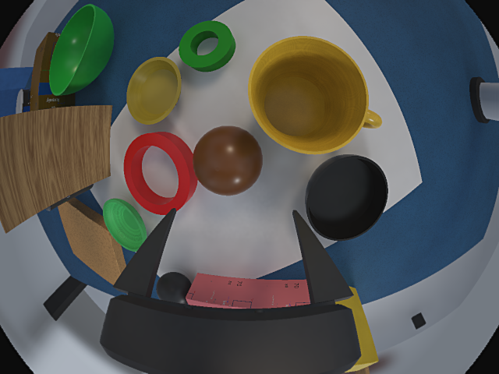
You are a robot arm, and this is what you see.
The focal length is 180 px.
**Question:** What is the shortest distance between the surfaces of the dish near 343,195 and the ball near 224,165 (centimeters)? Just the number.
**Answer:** 5.2

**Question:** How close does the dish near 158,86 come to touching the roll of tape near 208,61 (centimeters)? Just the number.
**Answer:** 0.8

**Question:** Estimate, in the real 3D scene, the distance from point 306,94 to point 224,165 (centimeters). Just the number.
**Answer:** 11.5

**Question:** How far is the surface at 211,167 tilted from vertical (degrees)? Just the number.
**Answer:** 81

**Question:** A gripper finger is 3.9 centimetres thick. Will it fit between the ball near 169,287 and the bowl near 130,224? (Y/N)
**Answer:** Y

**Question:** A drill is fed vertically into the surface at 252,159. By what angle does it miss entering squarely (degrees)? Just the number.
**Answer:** 54

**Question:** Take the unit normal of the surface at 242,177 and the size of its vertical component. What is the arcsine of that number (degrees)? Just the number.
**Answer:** 53

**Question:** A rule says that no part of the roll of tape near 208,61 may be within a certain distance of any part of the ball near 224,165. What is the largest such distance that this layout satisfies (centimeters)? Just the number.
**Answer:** 6.9

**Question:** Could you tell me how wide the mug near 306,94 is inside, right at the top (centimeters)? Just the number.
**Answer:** 7.3

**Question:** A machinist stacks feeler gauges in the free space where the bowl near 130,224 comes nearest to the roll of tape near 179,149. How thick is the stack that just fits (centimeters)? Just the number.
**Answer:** 2.0

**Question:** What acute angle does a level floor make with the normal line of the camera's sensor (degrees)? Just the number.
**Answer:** 69

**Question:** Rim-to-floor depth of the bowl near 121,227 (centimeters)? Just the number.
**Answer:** 2.6

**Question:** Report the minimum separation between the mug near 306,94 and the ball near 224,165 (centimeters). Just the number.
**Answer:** 1.6

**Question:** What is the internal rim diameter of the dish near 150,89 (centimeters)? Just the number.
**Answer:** 7.5

